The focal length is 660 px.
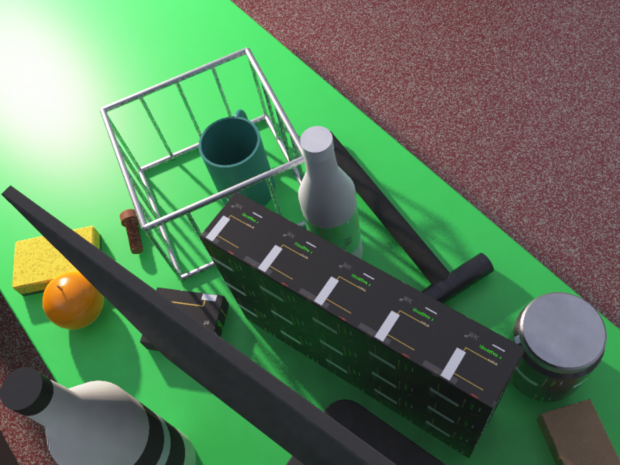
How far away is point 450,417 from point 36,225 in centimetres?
38.3

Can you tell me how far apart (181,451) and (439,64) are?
1.540 metres

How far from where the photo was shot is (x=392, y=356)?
0.541 metres

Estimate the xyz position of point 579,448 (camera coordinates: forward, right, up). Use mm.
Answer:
(644, 263, -210)

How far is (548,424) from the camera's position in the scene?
0.658 m

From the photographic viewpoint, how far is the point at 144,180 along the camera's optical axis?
88.9 cm

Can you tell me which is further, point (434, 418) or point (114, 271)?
point (434, 418)

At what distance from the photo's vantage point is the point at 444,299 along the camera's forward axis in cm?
74.3

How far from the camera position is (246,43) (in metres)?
1.001

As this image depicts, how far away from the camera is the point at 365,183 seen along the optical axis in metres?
0.823

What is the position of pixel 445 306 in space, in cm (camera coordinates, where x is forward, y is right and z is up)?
(54.0, 11.1, -6.1)

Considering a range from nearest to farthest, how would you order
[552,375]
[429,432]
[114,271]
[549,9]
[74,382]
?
[114,271], [552,375], [429,432], [74,382], [549,9]

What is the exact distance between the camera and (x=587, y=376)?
629 mm

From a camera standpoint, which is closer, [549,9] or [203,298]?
[203,298]

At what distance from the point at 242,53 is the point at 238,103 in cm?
14.6

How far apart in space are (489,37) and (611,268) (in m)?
0.793

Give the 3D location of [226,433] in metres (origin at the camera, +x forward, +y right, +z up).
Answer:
(0.721, -0.091, -0.220)

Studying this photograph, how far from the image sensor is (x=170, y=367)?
76.6cm

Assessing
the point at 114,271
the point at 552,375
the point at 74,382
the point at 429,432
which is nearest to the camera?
the point at 114,271

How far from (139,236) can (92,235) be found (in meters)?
0.059

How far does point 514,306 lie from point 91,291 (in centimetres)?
48.8

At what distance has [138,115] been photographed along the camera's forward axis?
0.958m

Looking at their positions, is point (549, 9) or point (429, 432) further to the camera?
point (549, 9)
